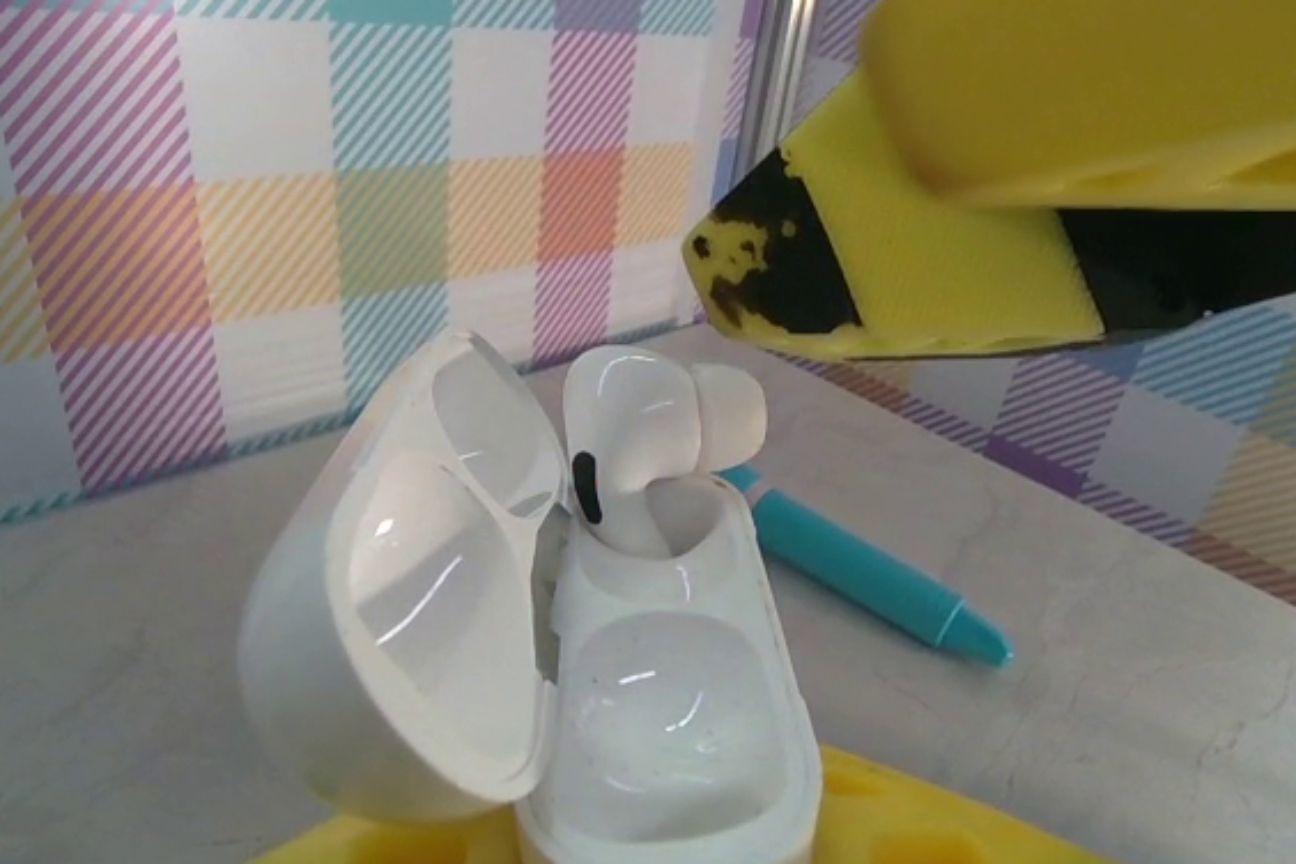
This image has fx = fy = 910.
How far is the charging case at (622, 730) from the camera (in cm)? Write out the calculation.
Actual span ≈ 4.0 cm
Edges: (297, 513), (807, 853)
Span in pixels = √((807 − 297)² + (853 − 513)²) = 613 px
Distance = focal length × actual span ÷ span in pixels = 910 × 4.0 ÷ 613 = 5.9 cm
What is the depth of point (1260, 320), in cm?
63.6
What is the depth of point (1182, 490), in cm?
70.3
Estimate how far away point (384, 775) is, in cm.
5.2
